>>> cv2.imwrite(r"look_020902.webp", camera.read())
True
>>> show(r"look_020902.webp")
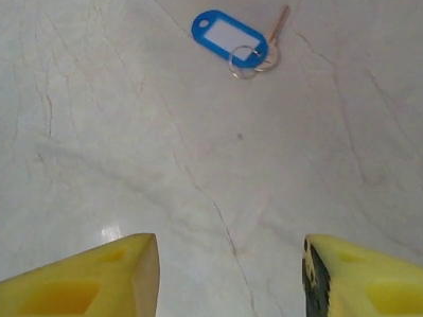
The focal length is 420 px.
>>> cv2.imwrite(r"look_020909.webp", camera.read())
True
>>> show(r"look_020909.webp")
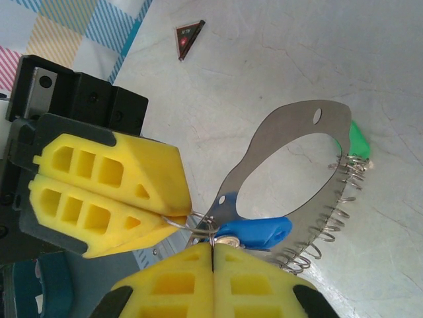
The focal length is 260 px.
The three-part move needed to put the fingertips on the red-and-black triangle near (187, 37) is 0.037 metres left, 0.065 metres up and 0.396 metres forward.
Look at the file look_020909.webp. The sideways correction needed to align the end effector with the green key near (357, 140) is 0.129 metres right.
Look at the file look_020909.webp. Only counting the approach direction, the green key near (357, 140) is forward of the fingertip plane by 0.144 metres.
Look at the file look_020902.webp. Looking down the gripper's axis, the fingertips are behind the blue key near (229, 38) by 0.153 metres.
